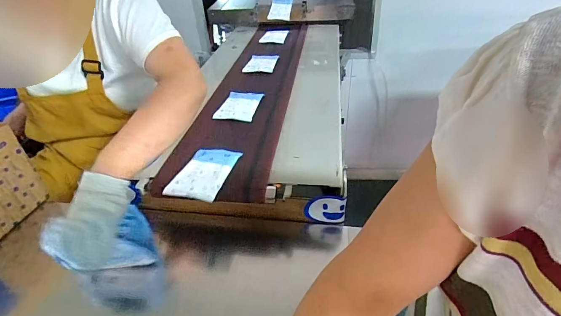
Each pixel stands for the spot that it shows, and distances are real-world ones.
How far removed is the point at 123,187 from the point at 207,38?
1.06 m

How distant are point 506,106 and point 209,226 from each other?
0.53 m

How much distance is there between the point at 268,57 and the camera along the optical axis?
1011 mm

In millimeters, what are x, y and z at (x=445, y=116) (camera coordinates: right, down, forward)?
(118, -30, 233)

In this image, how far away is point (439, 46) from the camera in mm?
1592

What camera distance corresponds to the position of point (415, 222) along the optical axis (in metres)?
0.27

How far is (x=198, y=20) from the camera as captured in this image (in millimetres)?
1352

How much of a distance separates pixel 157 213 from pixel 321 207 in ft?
1.03

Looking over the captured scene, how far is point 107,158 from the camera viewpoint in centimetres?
48.9

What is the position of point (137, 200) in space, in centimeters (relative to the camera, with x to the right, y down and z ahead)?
(-27.4, 8.2, 62.9)

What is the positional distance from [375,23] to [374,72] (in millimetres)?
212

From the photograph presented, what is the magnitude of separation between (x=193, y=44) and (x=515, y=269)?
4.729ft

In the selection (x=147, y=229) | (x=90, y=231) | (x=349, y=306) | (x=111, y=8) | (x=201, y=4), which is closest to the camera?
(x=349, y=306)

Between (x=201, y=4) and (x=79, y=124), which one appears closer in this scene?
(x=79, y=124)

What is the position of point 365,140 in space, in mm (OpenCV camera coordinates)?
(434, -92, 1675)

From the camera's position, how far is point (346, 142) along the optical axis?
166.4 cm

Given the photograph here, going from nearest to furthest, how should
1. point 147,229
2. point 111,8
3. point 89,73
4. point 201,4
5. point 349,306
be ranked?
point 349,306 < point 147,229 < point 111,8 < point 89,73 < point 201,4

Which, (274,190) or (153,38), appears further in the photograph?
(153,38)

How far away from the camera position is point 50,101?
2.234 feet

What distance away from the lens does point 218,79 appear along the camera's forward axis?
48.49 inches

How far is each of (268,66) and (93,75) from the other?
1.486 feet

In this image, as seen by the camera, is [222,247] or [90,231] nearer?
[90,231]

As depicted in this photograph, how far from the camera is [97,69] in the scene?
657 millimetres
